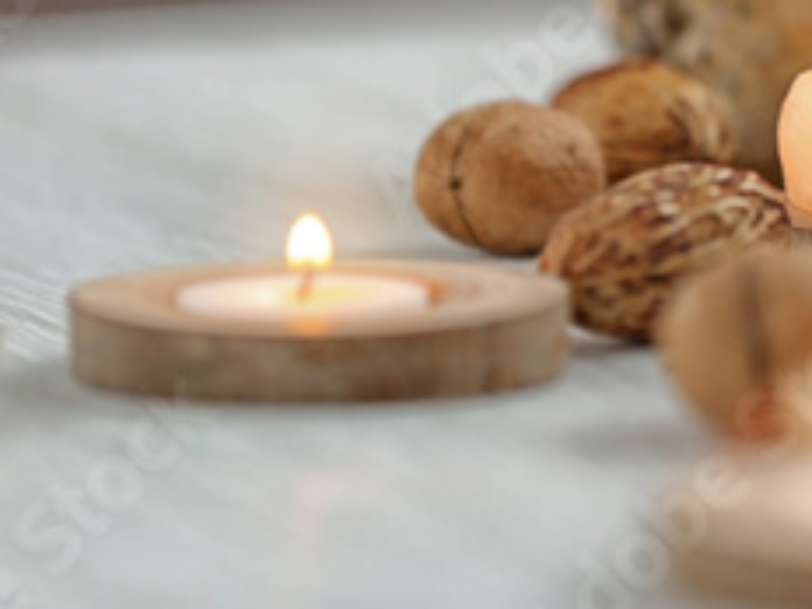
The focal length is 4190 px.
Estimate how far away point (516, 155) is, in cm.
74.3
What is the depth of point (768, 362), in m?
0.594
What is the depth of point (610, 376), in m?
0.650
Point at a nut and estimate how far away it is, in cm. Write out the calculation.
Location: (656, 239)
Edge pixels: (568, 285), (768, 183)
Size in pixels = √((768 − 568)² + (285 − 183)²) = 225 px
Real size ≈ 3.6 cm
Depth = focal length × real size ÷ size in pixels = 4190 × 3.6 ÷ 225 = 67.0 cm
